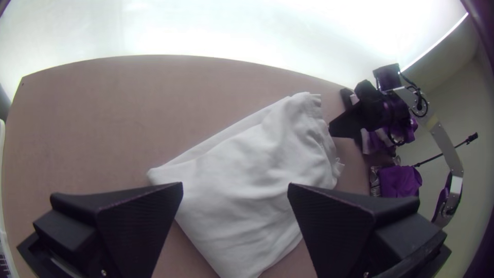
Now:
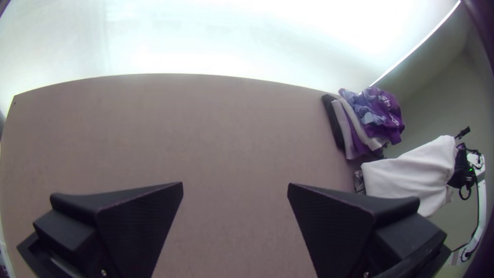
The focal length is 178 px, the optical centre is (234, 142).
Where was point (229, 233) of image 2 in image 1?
hidden
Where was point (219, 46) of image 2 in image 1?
[239, 32]
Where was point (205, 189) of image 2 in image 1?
hidden
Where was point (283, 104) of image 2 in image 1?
hidden
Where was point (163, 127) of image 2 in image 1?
[183, 110]
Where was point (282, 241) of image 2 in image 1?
hidden
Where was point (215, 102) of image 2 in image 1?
[237, 87]
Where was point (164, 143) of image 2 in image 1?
[184, 127]
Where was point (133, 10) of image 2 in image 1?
out of view
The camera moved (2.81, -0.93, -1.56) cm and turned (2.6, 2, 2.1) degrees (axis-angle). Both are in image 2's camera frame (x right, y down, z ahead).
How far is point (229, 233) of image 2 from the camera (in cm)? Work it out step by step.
Same point in image 1: hidden, so can't triangulate
Depth by eye ≈ 25.2 cm
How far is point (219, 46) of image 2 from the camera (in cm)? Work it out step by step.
Same point in image 1: (239, 32)
Lens distortion: too large to triangulate
Depth by eye ≈ 43.2 cm
